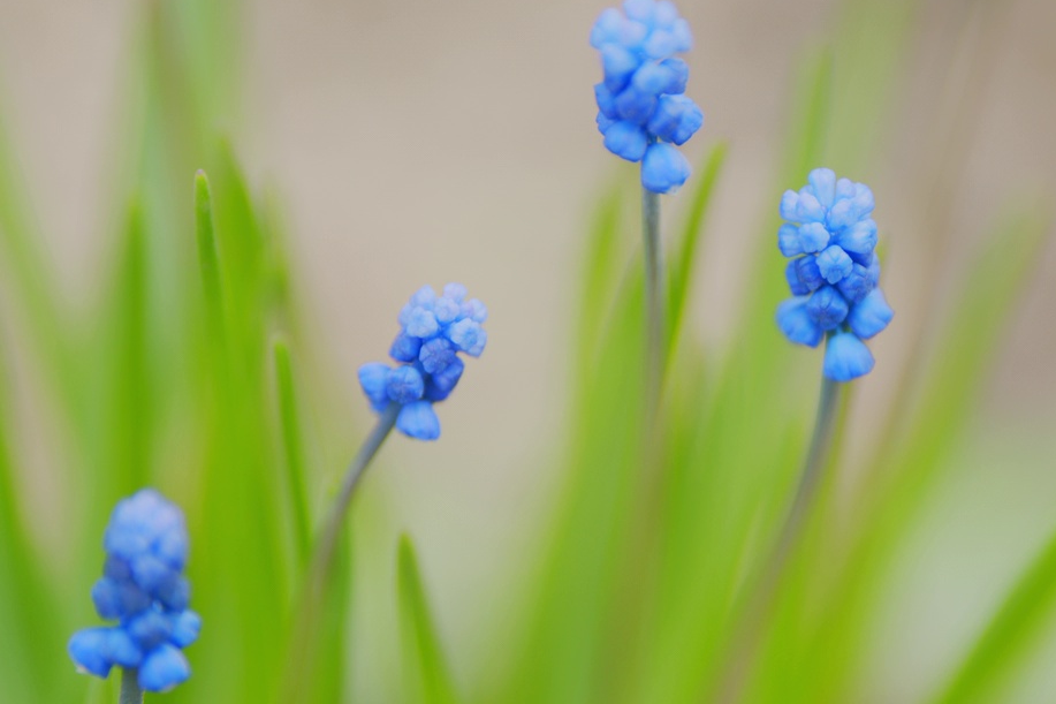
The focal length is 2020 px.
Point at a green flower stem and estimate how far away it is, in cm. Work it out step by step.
Pixel: (783, 545)
Edge pixels: (727, 702), (838, 383)
Size in the image = sqrt((838 - 727)^2 + (702 - 383)^2) = 338 px
Physical size ≈ 4.1 cm
Distance = focal length * physical size / size in the image = 2020 * 4.1 / 338 = 24.5 cm
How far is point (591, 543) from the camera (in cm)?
31.3
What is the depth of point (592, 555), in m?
0.313
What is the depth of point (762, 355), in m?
0.332
